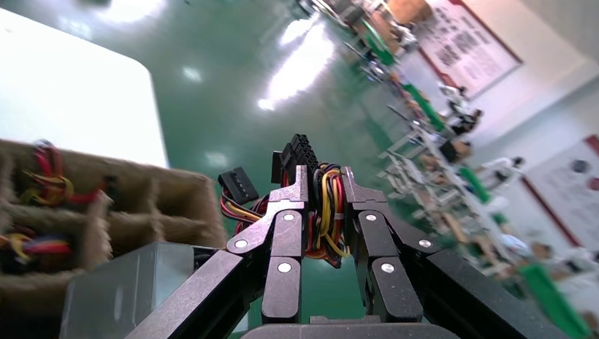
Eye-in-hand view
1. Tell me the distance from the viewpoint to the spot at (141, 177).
~50.7 cm.
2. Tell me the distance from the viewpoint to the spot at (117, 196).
~49.6 cm.
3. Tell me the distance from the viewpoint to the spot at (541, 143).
~380.7 cm.
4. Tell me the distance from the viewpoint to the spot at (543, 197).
~368.7 cm.
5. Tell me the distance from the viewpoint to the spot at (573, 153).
~360.3 cm.
